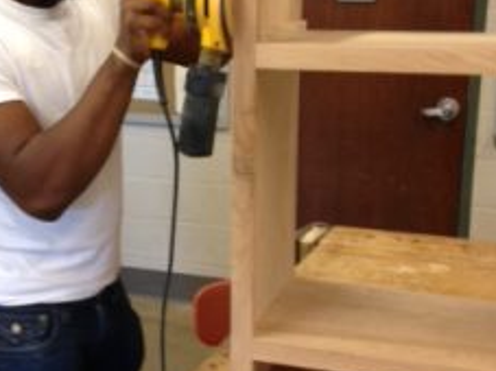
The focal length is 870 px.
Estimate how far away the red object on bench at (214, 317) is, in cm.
184.7
